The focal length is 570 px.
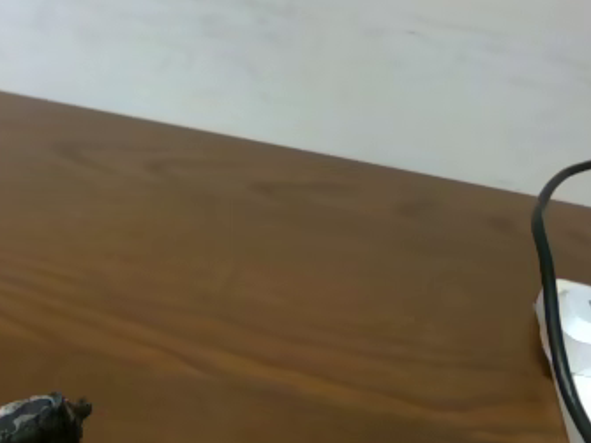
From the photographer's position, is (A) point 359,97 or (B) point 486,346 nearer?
(B) point 486,346

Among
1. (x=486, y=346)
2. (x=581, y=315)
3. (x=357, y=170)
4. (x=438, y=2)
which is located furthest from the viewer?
(x=357, y=170)

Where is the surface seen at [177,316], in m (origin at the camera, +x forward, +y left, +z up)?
(0.372, 0.074, -0.061)

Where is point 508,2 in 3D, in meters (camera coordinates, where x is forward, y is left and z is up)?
(0.512, -0.197, 0.201)

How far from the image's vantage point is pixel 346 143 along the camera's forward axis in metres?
0.615

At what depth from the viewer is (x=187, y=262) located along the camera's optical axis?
1.393ft

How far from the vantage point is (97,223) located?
462 mm

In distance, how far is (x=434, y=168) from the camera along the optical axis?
1.983 feet

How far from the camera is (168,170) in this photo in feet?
1.816

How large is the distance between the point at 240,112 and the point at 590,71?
0.354m

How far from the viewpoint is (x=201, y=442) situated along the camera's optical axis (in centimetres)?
28.9

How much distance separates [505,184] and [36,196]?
44.7 cm

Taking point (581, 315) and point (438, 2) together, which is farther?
point (438, 2)

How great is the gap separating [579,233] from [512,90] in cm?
15.4

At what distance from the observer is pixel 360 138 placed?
608 millimetres

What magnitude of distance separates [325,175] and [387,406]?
300 millimetres

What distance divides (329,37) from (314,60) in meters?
0.027

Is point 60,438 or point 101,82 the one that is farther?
point 101,82

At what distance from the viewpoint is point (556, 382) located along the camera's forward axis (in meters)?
0.332

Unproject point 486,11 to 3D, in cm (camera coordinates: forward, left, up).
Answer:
(52.1, -17.8, 19.5)

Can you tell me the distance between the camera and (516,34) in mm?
523

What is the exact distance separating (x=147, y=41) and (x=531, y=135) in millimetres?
407

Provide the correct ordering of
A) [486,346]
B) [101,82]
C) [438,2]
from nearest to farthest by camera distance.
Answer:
[486,346]
[438,2]
[101,82]
